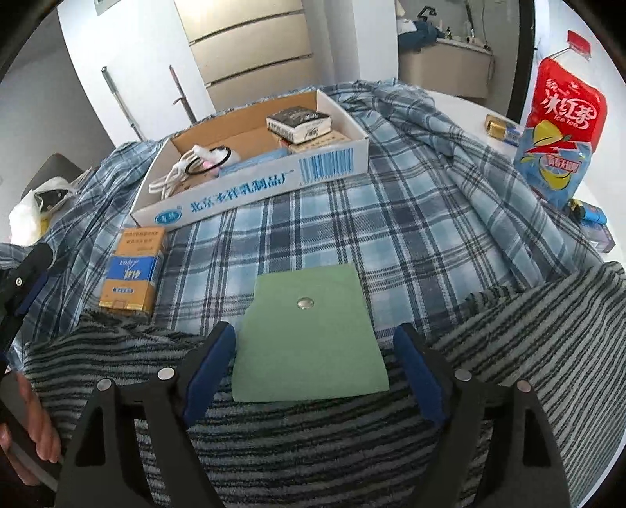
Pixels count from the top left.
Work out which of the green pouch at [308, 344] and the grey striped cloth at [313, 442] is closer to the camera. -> The grey striped cloth
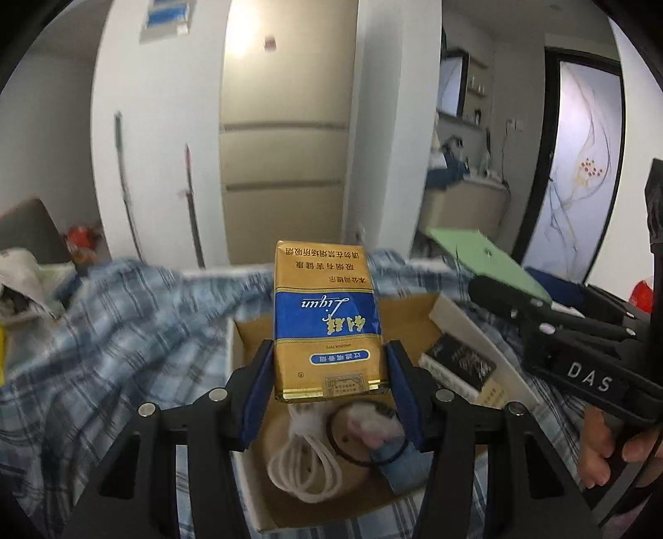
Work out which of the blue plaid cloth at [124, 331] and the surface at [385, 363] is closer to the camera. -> The surface at [385, 363]
